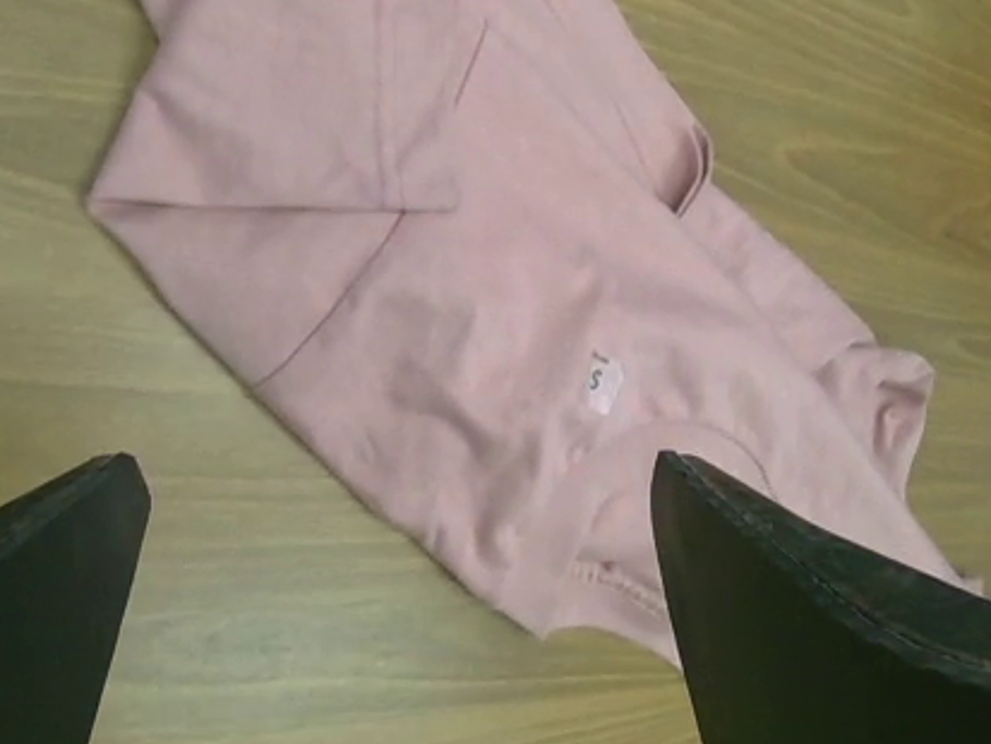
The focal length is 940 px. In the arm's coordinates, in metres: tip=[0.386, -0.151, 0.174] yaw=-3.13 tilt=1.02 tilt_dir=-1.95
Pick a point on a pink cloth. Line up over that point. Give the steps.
Pink cloth: pixel (404, 171)
Spot straight below the gripper: (140, 435)
Error right in the image ≈ 0.076 m
Error up in the image ≈ 0.083 m
Image right, in the arm's axes = (cos(yaw), sin(yaw)) = (cos(-3.13), sin(-3.13)) = (-1.000, -0.012)
Image up, in the arm's axes = (-sin(yaw), cos(yaw)) = (0.012, -1.000)
Move = error right × image right + error up × image up = 0.076 × (-1.000, -0.012) + 0.083 × (0.012, -1.000) = (-0.075, -0.084) m
Goal = tip + move = (0.386, -0.151) + (-0.075, -0.084) = (0.311, -0.235) m
Length of the move = √((-0.075)² + (-0.084)²) = 0.113 m
Lined up before the move (within 0.02 m)? 0.113 ≥ 0.02, so no
